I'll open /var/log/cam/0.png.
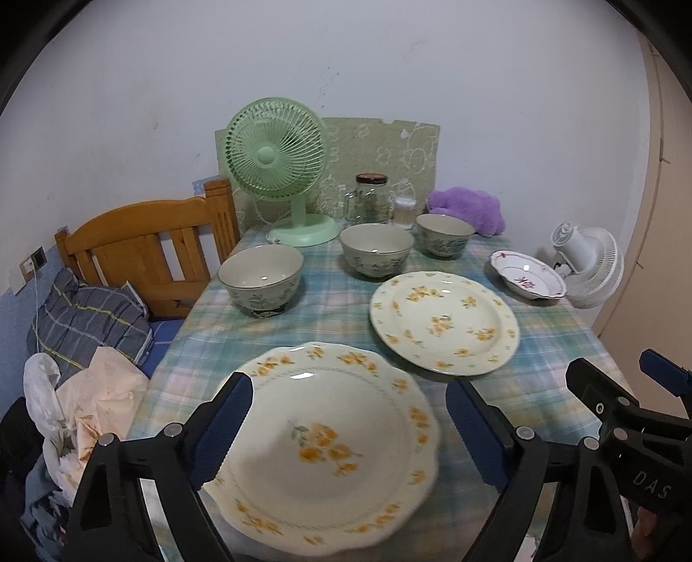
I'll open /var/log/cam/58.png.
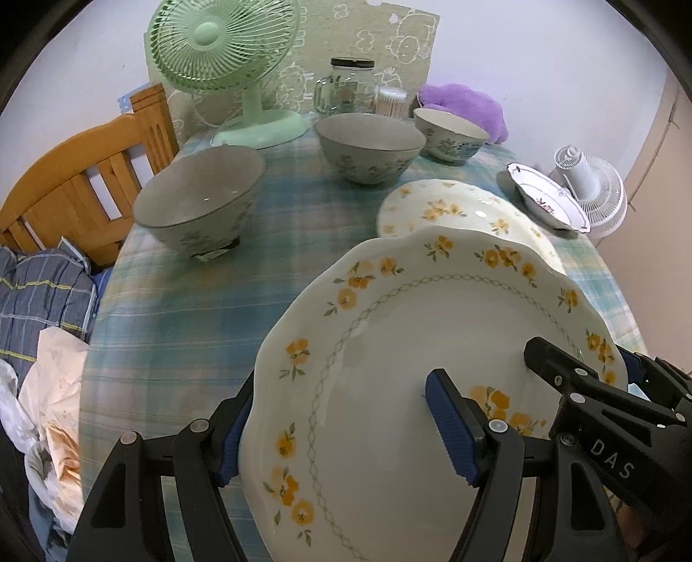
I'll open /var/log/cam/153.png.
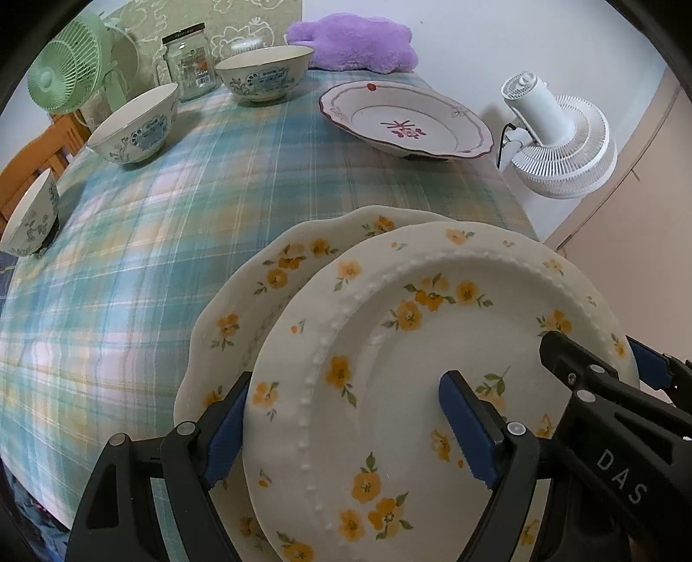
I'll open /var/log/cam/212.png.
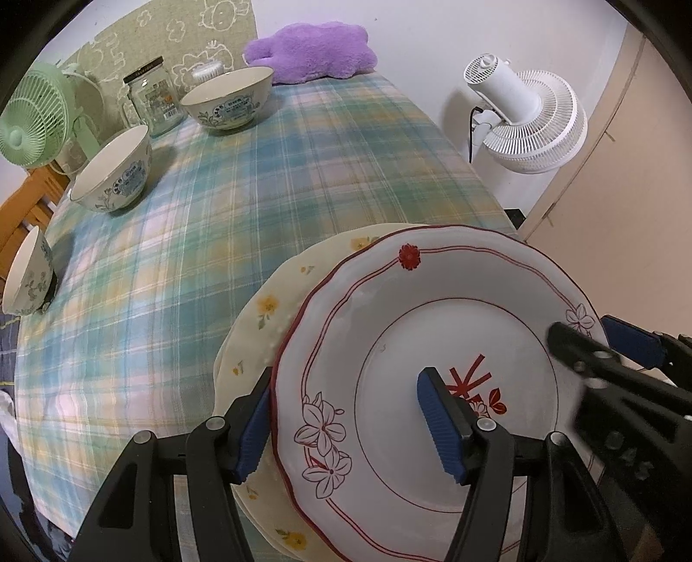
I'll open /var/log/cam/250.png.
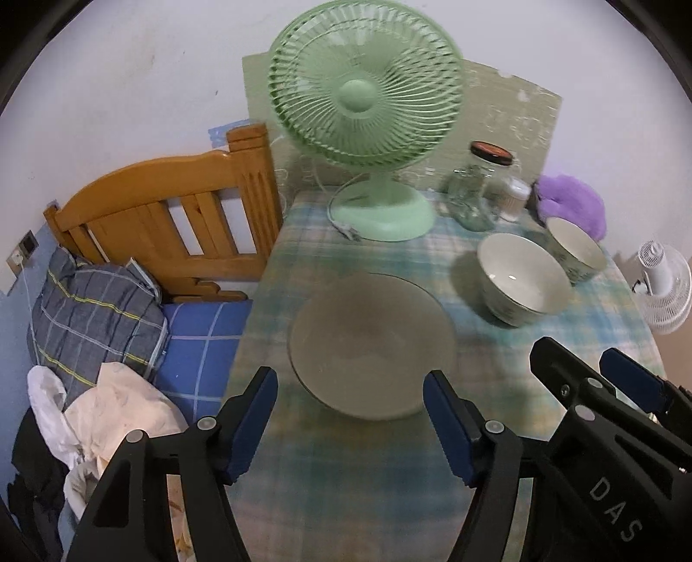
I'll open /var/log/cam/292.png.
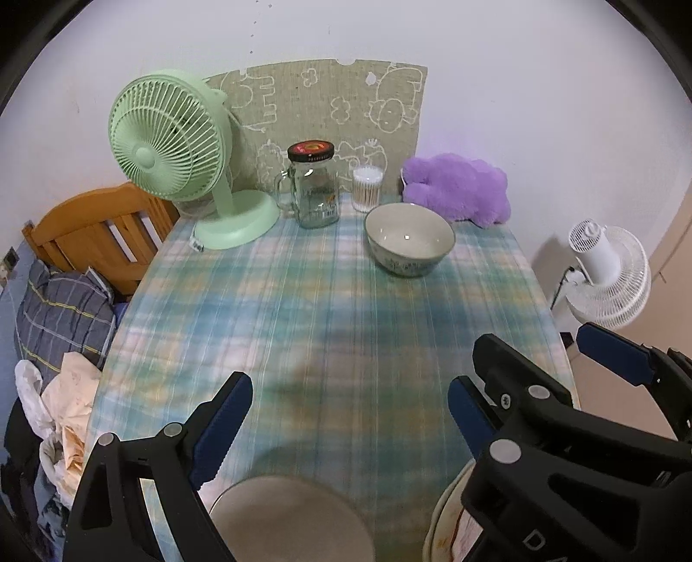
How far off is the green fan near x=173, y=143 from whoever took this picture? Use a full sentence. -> Seen from the camera, the green fan near x=173, y=143 lies at a depth of 0.221 metres.
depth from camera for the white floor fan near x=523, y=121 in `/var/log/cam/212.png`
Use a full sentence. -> The white floor fan near x=523, y=121 in `/var/log/cam/212.png` sits 0.362 metres from the camera.
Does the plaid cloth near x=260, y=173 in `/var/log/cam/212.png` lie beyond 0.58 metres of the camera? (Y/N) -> N
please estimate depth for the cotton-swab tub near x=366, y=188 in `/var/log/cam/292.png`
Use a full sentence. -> The distance between the lens and the cotton-swab tub near x=366, y=188 in `/var/log/cam/292.png` is 0.436 metres.
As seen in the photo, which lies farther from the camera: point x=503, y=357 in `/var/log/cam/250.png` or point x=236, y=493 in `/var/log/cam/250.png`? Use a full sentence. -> From the camera's viewpoint, the farther of point x=503, y=357 in `/var/log/cam/250.png` and point x=236, y=493 in `/var/log/cam/250.png` is point x=503, y=357 in `/var/log/cam/250.png`.
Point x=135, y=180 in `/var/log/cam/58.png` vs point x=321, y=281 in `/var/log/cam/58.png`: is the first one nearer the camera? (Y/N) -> N
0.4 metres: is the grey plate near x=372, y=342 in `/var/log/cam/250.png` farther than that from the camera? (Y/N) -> N
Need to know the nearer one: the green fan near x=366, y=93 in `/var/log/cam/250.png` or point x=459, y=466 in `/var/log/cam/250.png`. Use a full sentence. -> Weighing the green fan near x=366, y=93 in `/var/log/cam/250.png` against point x=459, y=466 in `/var/log/cam/250.png` for camera distance, the nearer is point x=459, y=466 in `/var/log/cam/250.png`.
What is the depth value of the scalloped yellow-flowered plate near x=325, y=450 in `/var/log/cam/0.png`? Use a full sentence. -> The scalloped yellow-flowered plate near x=325, y=450 in `/var/log/cam/0.png` is at a depth of 0.216 metres.
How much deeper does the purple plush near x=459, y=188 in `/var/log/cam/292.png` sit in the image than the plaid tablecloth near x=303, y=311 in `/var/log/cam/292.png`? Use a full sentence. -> Measured from the camera, the purple plush near x=459, y=188 in `/var/log/cam/292.png` sits behind the plaid tablecloth near x=303, y=311 in `/var/log/cam/292.png` by 0.075 metres.
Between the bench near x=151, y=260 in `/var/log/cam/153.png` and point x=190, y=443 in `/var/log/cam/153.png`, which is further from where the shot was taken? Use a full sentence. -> Of point x=190, y=443 in `/var/log/cam/153.png` and the bench near x=151, y=260 in `/var/log/cam/153.png`, the one with the larger depth is the bench near x=151, y=260 in `/var/log/cam/153.png`.
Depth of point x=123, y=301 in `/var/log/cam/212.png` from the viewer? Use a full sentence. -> The depth of point x=123, y=301 in `/var/log/cam/212.png` is 0.180 metres.
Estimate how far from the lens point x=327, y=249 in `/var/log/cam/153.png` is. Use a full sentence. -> The range from the camera to point x=327, y=249 in `/var/log/cam/153.png` is 0.137 metres.
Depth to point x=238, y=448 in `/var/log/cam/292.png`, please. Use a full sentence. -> The scene depth at point x=238, y=448 in `/var/log/cam/292.png` is 0.237 metres.
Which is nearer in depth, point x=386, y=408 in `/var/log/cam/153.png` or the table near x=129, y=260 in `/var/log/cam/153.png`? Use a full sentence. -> Measured from the camera, the closer of point x=386, y=408 in `/var/log/cam/153.png` and the table near x=129, y=260 in `/var/log/cam/153.png` is point x=386, y=408 in `/var/log/cam/153.png`.
